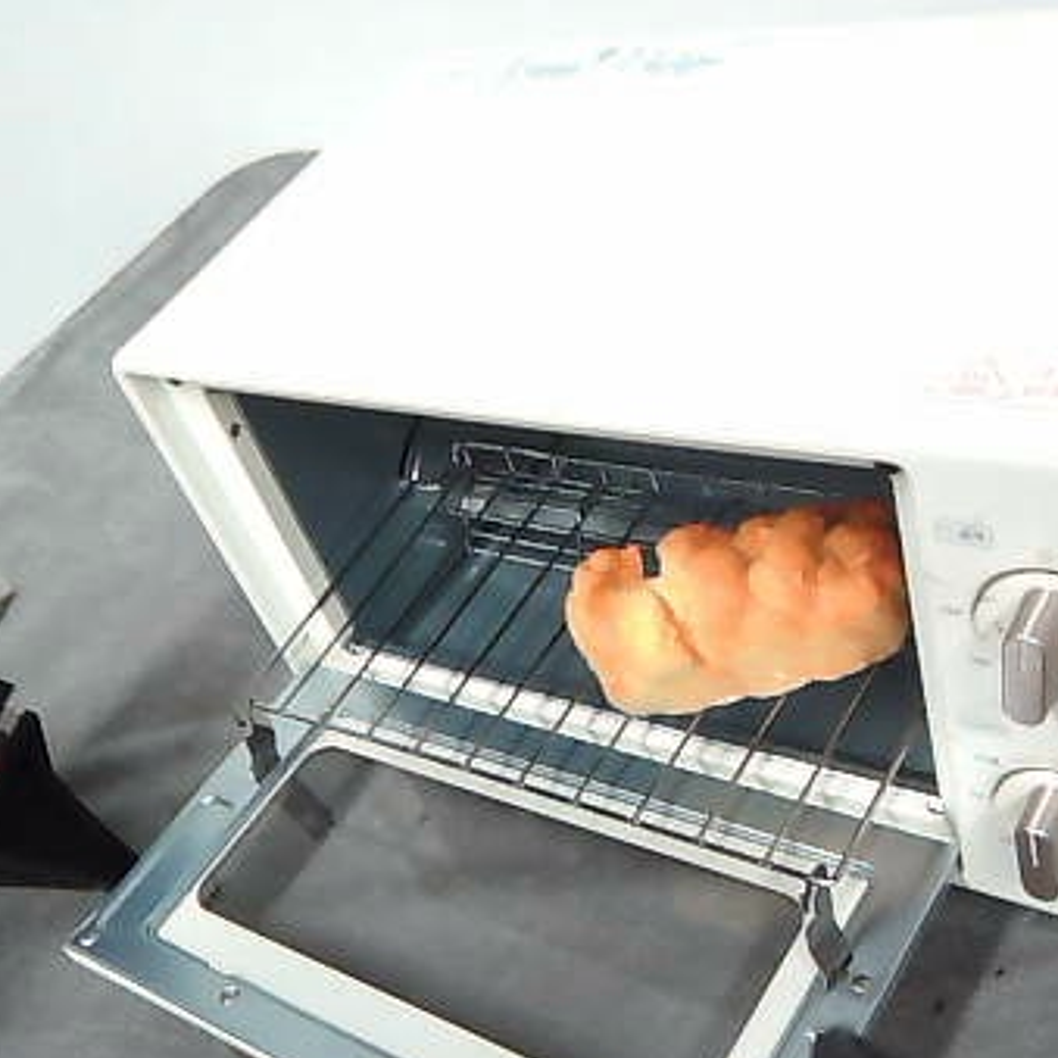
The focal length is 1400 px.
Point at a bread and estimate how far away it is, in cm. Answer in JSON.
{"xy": [788, 603], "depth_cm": 43.0}
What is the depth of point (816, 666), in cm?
44.1
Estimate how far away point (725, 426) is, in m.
0.362
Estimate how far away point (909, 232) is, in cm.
38.9
